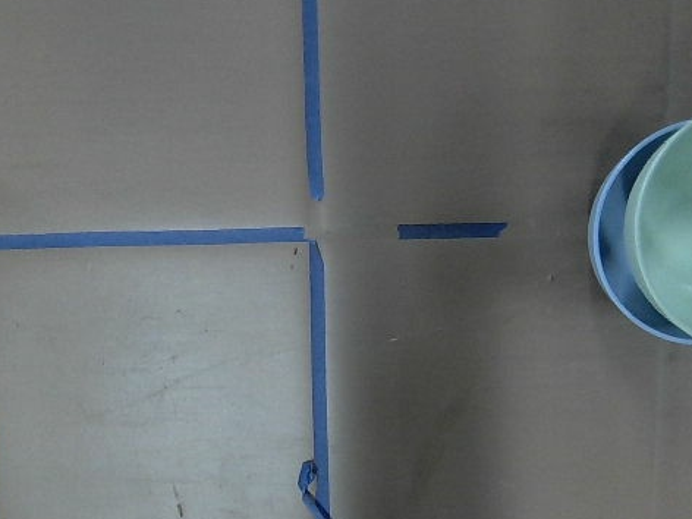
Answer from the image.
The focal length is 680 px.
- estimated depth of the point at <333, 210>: 462 mm
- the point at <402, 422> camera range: 471 mm
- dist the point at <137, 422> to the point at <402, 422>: 186 mm
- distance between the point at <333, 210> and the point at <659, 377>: 255 mm
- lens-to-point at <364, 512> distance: 476 mm
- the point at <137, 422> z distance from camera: 471 mm
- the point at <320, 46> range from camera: 455 mm
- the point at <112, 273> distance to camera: 465 mm
